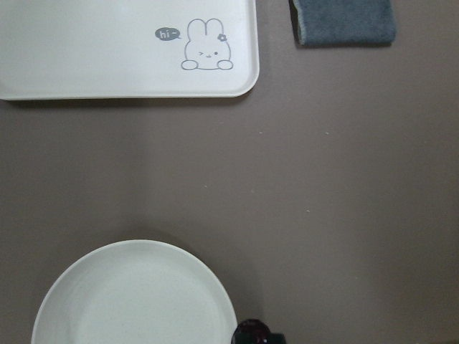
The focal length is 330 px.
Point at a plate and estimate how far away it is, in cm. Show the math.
Position in the image: (133, 292)
Edges: (48, 292), (225, 292)
Apparent span = 225 - 48 = 177 px
True span: about 17.0 cm
Depth = focal length * true span / apparent span = 330 * 17.0 / 177 = 31.7 cm
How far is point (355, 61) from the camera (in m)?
0.40
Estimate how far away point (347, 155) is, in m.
0.39
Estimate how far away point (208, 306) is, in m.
0.35
